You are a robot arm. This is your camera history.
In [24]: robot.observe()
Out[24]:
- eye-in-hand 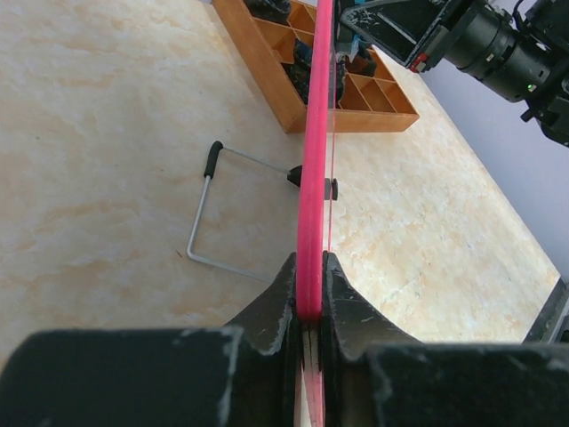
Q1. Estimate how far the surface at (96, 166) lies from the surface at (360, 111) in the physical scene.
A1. About 0.406 metres

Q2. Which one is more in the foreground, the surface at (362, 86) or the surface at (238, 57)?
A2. The surface at (238, 57)

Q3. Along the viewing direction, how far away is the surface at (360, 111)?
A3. About 0.609 metres

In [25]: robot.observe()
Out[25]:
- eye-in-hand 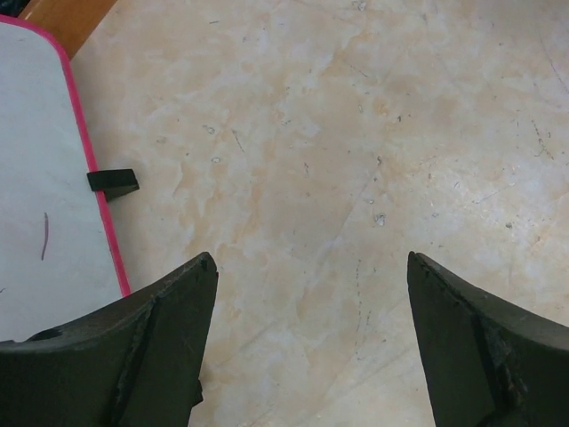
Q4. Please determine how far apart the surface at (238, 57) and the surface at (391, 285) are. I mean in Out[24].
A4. About 0.395 metres

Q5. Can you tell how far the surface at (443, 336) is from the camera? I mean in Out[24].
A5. About 0.507 metres

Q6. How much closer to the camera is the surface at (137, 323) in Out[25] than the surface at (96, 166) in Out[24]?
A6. 0.266 metres

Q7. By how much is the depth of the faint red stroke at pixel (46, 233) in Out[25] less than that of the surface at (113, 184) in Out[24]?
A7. 0.104 metres

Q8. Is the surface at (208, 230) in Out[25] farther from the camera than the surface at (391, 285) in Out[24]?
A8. No

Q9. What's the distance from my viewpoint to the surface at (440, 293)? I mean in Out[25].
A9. About 0.107 metres

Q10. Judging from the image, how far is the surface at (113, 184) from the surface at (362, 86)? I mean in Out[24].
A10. About 0.503 metres

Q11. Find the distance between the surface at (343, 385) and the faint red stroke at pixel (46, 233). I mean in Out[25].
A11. About 0.215 metres

